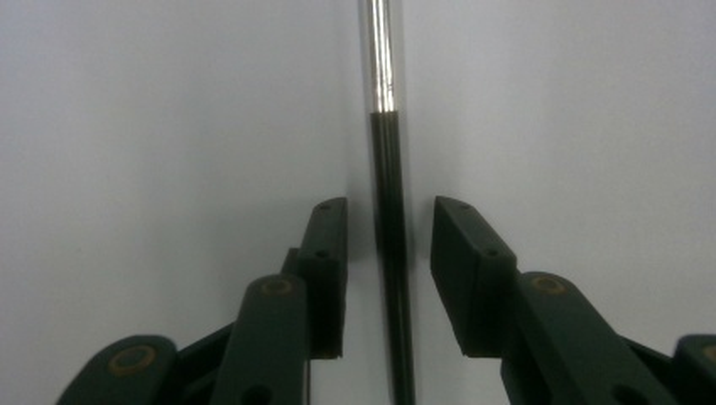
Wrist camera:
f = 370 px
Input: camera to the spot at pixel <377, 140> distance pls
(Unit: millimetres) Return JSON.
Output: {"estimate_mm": 105}
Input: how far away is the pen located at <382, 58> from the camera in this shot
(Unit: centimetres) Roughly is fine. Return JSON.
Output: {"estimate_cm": 10}
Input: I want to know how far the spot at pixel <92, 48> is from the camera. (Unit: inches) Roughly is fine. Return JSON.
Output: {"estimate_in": 4}
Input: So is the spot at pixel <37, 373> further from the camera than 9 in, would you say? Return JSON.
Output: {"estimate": false}
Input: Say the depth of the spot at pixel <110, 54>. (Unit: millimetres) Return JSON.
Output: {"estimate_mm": 102}
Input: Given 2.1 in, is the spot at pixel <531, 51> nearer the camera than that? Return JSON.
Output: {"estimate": false}
